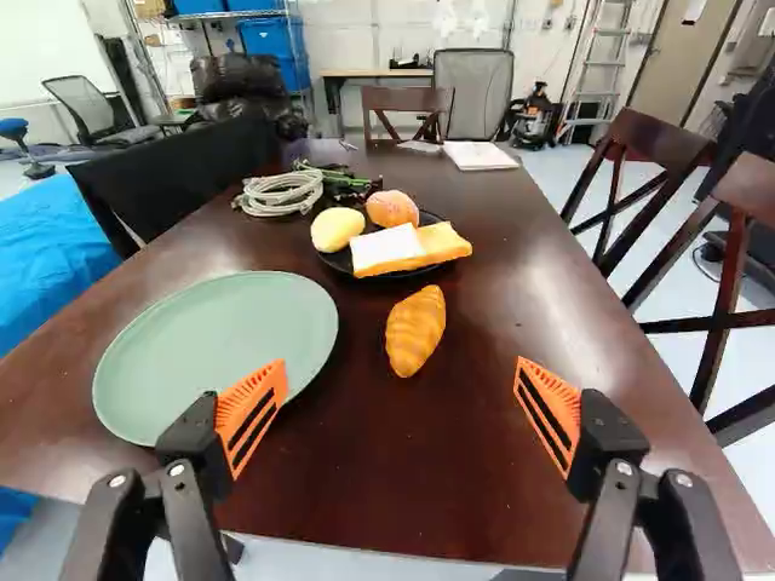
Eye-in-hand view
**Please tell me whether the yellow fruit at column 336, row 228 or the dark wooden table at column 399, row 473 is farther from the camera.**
The yellow fruit

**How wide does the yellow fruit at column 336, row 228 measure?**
~6.7 cm

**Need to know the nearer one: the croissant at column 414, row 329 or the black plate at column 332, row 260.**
The croissant

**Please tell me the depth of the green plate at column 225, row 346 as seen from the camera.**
~34.4 cm

